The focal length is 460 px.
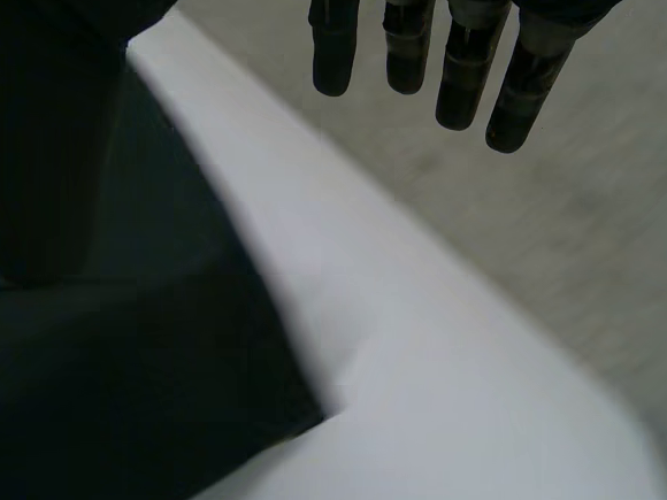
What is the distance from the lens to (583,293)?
59.9 centimetres

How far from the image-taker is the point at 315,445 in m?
0.25

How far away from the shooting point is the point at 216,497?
0.658 feet

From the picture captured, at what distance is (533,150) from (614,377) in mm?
323

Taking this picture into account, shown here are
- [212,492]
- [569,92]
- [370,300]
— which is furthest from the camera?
[569,92]

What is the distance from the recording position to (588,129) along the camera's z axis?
54.9 centimetres

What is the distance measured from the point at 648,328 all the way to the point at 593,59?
13.25 inches

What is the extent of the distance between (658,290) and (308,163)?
457 millimetres

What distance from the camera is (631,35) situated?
0.51 metres

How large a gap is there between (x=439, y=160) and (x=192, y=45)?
38.3cm

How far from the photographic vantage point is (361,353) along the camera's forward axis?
0.34 m

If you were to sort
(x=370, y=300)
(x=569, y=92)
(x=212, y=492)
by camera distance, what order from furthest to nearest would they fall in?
(x=569, y=92)
(x=370, y=300)
(x=212, y=492)

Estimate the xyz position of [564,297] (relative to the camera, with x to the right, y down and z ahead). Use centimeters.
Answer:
(30.6, 6.3, 61.0)

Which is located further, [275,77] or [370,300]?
[275,77]

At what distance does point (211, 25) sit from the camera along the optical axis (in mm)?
704

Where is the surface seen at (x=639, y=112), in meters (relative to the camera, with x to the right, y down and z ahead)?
(0.348, -0.157, 0.524)

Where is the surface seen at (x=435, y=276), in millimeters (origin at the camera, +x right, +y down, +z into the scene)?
(121, 32, 545)

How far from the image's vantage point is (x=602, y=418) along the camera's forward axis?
0.54 metres

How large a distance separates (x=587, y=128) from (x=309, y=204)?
0.35 meters

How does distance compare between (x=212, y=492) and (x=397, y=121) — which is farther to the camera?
(x=397, y=121)

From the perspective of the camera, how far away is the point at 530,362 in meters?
0.53

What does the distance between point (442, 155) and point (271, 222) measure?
315 mm

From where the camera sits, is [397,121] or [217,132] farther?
[397,121]
